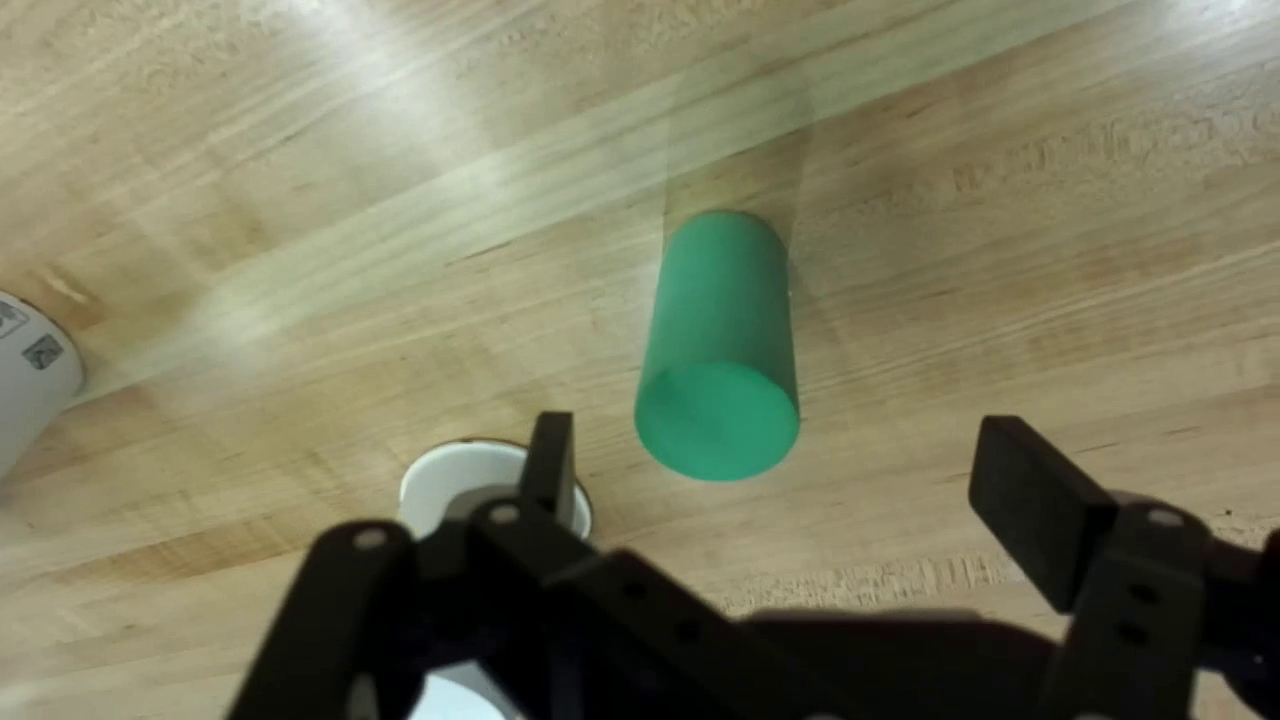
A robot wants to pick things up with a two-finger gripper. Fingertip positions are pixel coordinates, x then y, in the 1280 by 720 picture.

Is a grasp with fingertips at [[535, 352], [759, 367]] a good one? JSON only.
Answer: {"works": false, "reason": "finger_hits_object"}

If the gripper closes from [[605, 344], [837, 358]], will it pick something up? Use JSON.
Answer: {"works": true}

